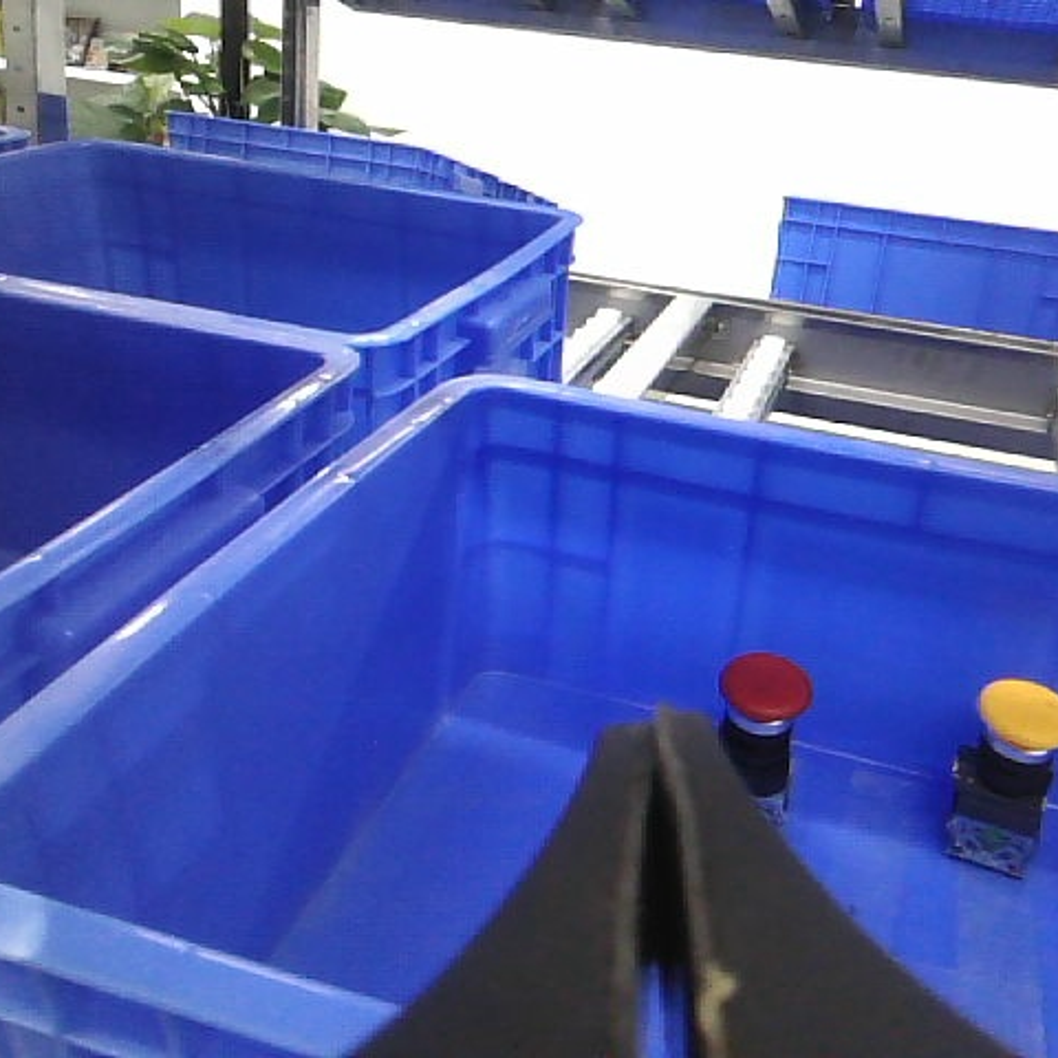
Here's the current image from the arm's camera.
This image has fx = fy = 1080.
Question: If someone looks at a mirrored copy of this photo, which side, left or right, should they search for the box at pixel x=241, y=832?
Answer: right

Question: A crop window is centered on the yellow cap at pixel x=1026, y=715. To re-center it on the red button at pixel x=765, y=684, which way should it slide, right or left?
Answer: left

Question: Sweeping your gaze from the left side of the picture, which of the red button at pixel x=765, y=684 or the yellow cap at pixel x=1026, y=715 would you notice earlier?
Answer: the red button

